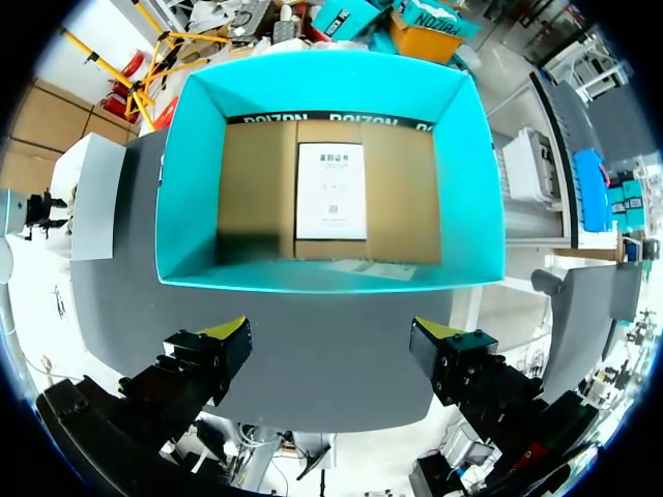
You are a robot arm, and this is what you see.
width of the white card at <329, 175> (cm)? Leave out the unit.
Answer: 10.9
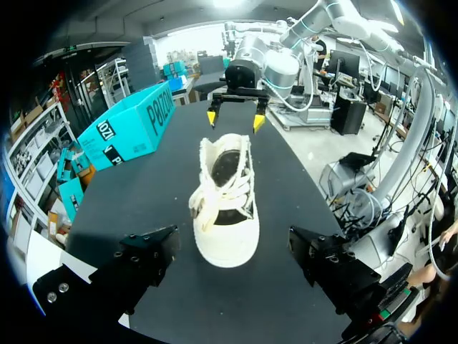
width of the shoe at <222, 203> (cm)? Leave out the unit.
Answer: 9.2
